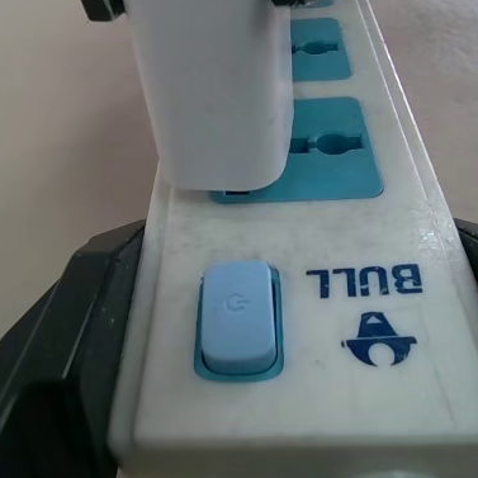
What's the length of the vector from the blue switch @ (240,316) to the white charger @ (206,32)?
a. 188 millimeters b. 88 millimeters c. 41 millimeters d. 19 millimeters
c
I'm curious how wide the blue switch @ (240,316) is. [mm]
11 millimeters
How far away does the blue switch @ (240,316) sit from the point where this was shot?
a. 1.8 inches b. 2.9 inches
b
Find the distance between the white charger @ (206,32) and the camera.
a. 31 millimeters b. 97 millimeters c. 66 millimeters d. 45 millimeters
c
